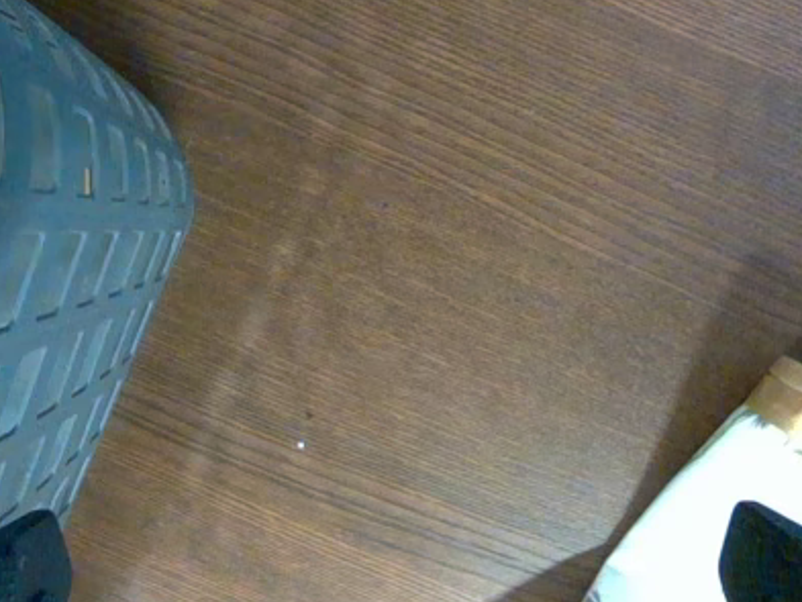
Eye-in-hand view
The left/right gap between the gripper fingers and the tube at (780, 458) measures 0.156 m to the right.
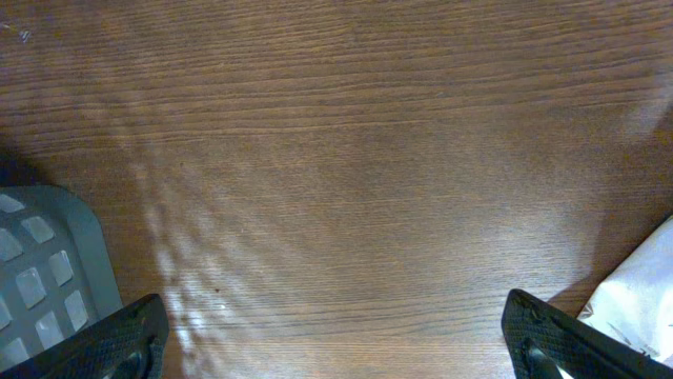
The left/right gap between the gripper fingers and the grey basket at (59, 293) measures 0.182 m to the left.
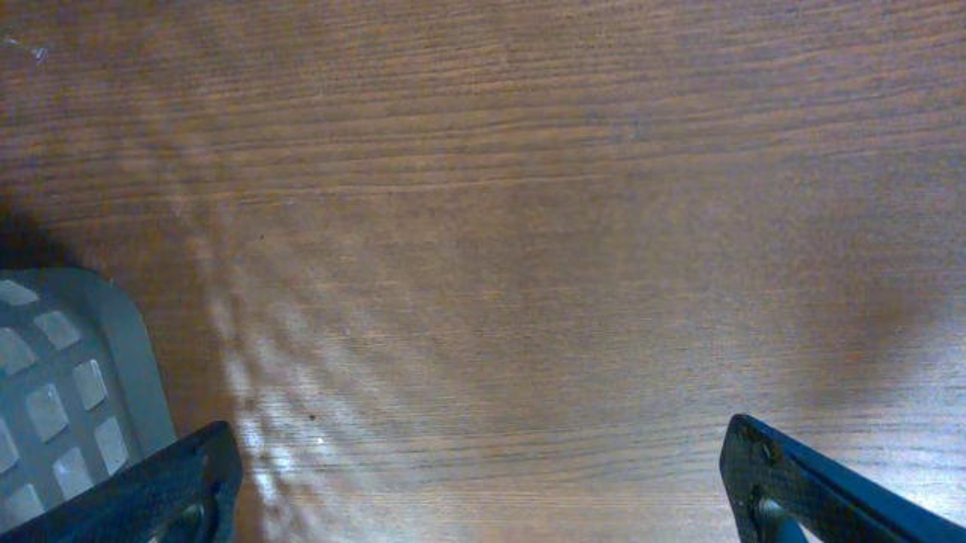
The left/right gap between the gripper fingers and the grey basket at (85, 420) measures 0.182 m to the left.
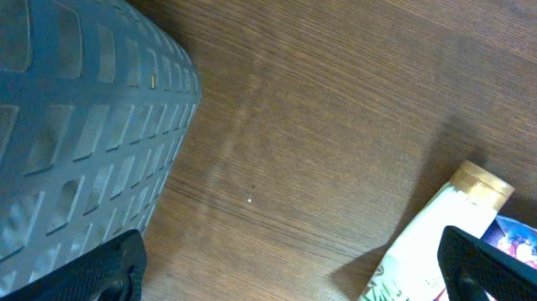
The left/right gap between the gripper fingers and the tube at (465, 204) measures 0.156 m to the right.
